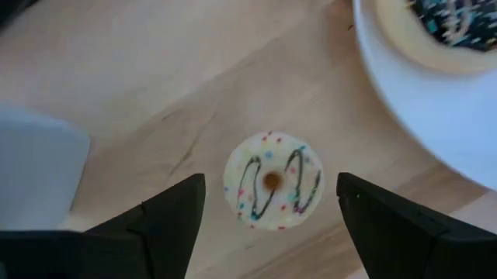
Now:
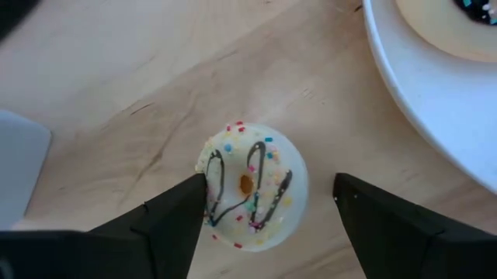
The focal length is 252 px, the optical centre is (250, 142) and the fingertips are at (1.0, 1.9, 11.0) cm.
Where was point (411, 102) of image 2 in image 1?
[397, 108]
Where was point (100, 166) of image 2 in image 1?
[136, 163]
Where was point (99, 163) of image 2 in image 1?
[136, 161]
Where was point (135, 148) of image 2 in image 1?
[166, 148]
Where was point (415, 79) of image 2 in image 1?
[398, 87]
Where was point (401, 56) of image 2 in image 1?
[388, 71]
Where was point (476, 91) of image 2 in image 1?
[443, 94]
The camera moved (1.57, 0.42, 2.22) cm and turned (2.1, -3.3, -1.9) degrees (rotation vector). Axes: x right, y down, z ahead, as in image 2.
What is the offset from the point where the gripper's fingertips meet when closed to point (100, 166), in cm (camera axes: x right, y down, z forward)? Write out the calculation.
In image 1: (136, 163)
Lens distortion: small
Without the rotation = (136, 163) rotated by (-2.1, 3.3, 1.9) degrees = (152, 168)
Disparity in x = 152 - 100 = 52 px
Pixels from centre = 152 - 250 = -98 px
Depth = (focal length × move right - pixels from centre × move ahead) / disparity = (252 × 1.57 - (-98) × 2.22) / 52 = (395.64 - (-217.56)) / 52 = 613.2 / 52 = 11.8 cm
Right of the camera = (x - centre x) × depth / focal length = (100 - 250) × 11.8 / 252 = -7.0 cm
Down from the camera = (y - centre y) × depth / focal length = (166 - 142) × 11.8 / 252 = 1.1 cm
From the fingertips = (right, down, depth) - fingertips = (-7.0, 1.1, 11.8) - (1.0, 1.9, 11.0) = (-8.0, -0.8, 0.8) cm
Between the fingers? no
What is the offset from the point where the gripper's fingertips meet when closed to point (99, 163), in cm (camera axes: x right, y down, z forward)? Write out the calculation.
In image 1: (136, 161)
Lens distortion: small
Without the rotation = (136, 161) rotated by (-2.1, 3.3, 1.9) degrees = (152, 166)
Disparity in x = 152 - 99 = 53 px
Pixels from centre = 152 - 250 = -98 px
Depth = (focal length × move right - pixels from centre × move ahead) / disparity = (252 × 1.57 - (-98) × 2.22) / 53 = (395.64 - (-217.56)) / 53 = 613.2 / 53 = 11.6 cm
Right of the camera = (x - centre x) × depth / focal length = (99 - 250) × 11.6 / 252 = -7.0 cm
Down from the camera = (y - centre y) × depth / focal length = (163 - 142) × 11.6 / 252 = 1.0 cm
From the fingertips = (right, down, depth) - fingertips = (-7.0, 1.0, 11.6) - (1.0, 1.9, 11.0) = (-8.0, -0.9, 0.6) cm
Between the fingers? no
